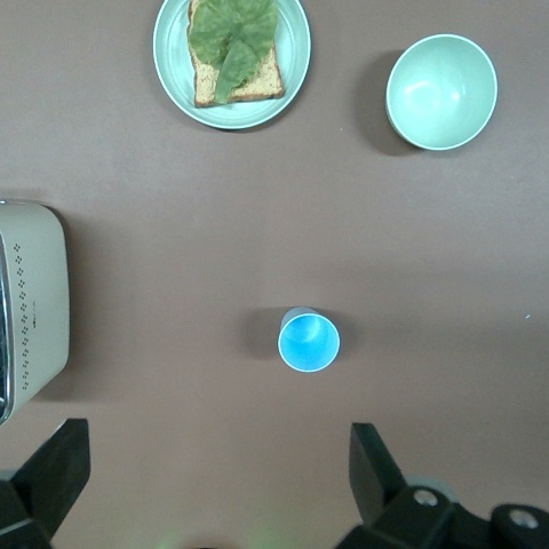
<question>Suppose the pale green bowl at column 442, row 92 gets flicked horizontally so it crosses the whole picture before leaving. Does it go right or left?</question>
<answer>left</answer>
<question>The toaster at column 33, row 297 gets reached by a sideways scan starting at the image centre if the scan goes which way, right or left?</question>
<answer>left</answer>
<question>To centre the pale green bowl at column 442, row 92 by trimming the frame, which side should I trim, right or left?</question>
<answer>left</answer>
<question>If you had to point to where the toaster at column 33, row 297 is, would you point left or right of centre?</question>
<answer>left</answer>
